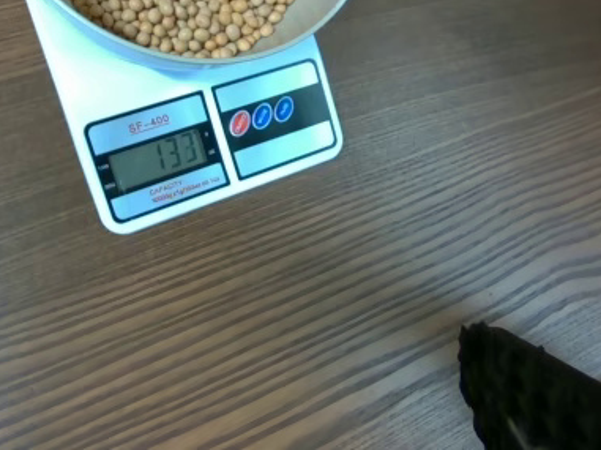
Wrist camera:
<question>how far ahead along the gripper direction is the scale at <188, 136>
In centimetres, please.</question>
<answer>19.6 centimetres forward.</answer>
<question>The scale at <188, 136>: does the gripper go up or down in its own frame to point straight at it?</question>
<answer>Shift down.</answer>
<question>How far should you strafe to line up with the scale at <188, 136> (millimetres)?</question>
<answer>That's 27 millimetres left.</answer>
